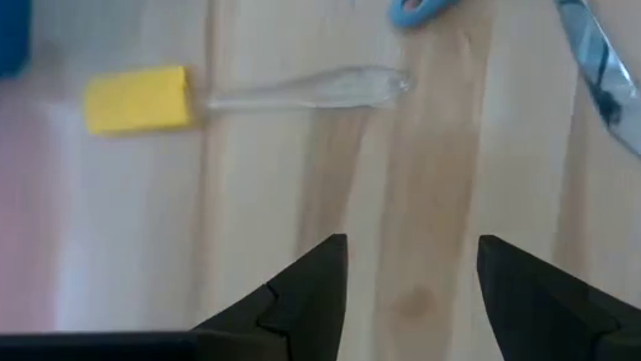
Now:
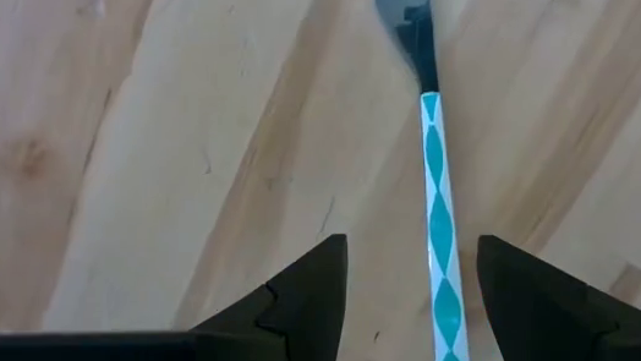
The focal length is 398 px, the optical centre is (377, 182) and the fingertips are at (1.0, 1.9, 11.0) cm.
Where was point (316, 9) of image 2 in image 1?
[572, 142]
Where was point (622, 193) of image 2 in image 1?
out of view
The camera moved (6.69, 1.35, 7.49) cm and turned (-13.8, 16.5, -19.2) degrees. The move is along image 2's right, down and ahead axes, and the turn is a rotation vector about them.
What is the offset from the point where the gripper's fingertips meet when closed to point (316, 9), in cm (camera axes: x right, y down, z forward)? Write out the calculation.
Match in image 1: (572, 142)
Lens distortion: small
With the camera's turn undone = (572, 142) rotated by (13.8, -16.5, 19.2) degrees = (467, 96)
Parallax in x = 467 − 316 = 151 px
Pixels from centre = 467 − 377 = 90 px
Depth = (focal length × move right − pixels from centre × move ahead) ÷ parallax = (398 × 6.69 − 90 × 7.49) ÷ 151 = (2662.62 − 674.1) ÷ 151 = 1988.52 ÷ 151 = 13.2 cm
Right of the camera = (x − centre x) × depth ÷ focal length = (316 − 377) × 13.2 ÷ 398 = -2.0 cm
Down from the camera = (y − centre y) × depth ÷ focal length = (9 − 182) × 13.2 ÷ 398 = -5.7 cm
Offset = (right, down, depth) − fingertips = (-2.0, -5.7, 13.2) − (1.0, 1.9, 11.0) = (-3.0, -7.6, 2.2) cm
Is that point where the fingertips would close? no
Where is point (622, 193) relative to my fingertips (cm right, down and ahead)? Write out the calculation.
Match in image 1: out of view, so can't triangulate
Estimated depth ≈ 16.5 cm
Right of the camera = (x − centre x) × depth ÷ focal length = (622 − 377) × 16.5 ÷ 398 = 10.2 cm
Down from the camera = (y − centre y) × depth ÷ focal length = (193 − 182) × 16.5 ÷ 398 = 0.5 cm
Offset = (right, down, depth) − fingertips = (10.2, 0.5, 16.5) − (1.0, 1.9, 11.0) = (9.2, -1.4, 5.5) cm
Is that point where the fingertips would close? no
